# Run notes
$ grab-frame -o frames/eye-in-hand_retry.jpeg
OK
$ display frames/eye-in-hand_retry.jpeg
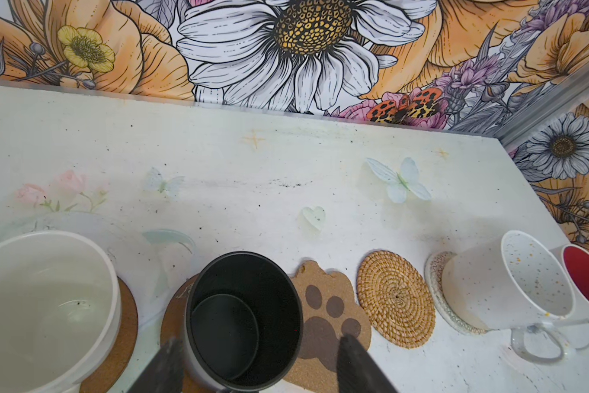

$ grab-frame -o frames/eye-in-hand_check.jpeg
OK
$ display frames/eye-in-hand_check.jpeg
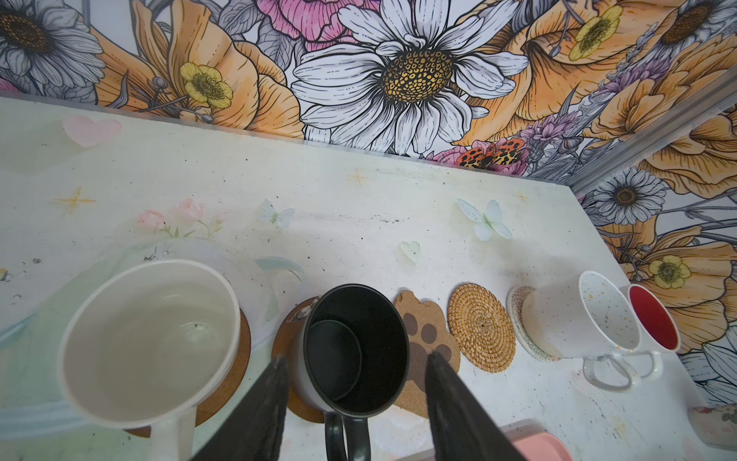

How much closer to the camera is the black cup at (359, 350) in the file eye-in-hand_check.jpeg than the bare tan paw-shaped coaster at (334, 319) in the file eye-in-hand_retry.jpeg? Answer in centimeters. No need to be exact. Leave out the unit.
5
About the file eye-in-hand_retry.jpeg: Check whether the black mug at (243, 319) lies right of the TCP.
No.
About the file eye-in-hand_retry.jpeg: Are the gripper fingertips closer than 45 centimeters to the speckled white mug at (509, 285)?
Yes.
